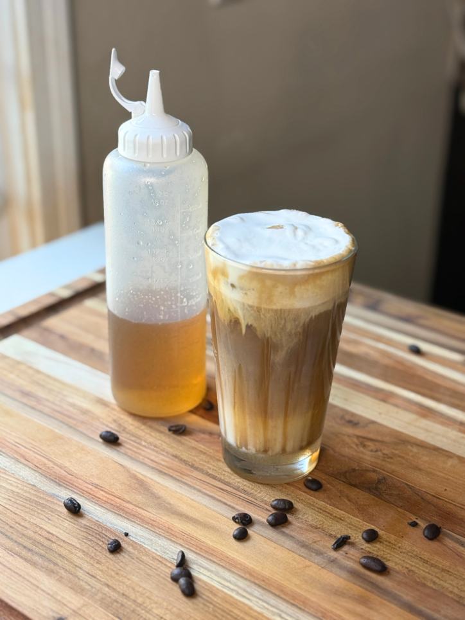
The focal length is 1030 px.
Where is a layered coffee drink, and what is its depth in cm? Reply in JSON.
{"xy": [277, 335], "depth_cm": 60.1}
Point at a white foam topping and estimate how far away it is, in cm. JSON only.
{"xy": [280, 239], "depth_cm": 60.9}
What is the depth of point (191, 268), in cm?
67.6
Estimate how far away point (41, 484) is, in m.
0.636
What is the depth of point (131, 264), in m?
0.666
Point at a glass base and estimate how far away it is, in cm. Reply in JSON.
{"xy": [270, 464], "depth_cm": 64.7}
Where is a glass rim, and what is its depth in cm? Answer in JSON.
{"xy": [283, 269], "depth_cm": 57.8}
